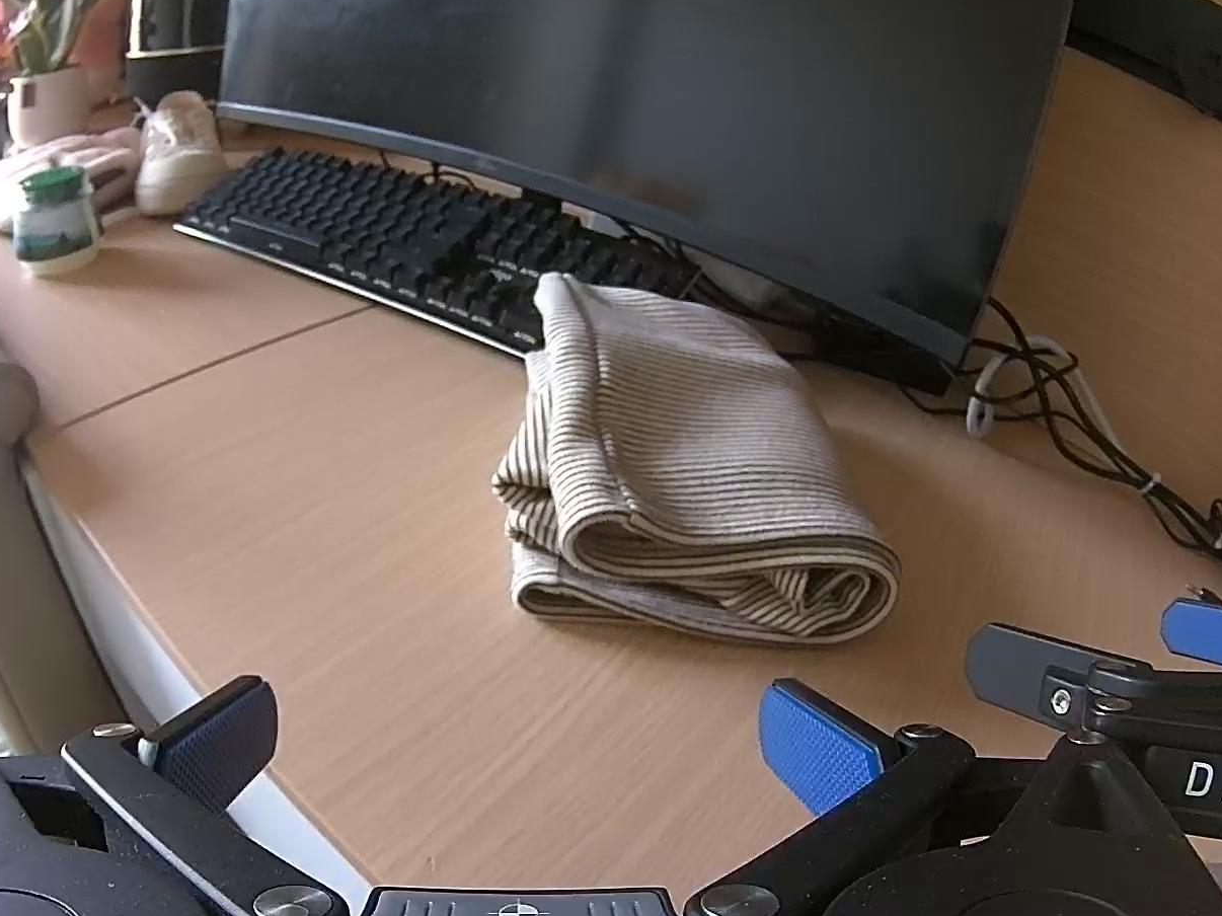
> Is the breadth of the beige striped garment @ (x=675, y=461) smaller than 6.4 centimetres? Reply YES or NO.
NO
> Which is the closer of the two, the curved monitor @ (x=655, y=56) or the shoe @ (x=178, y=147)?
the curved monitor
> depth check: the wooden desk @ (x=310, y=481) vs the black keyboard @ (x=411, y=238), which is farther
the black keyboard
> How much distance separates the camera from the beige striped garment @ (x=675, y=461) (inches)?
11.6 inches
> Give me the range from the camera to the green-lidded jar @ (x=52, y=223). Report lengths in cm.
47.6 centimetres
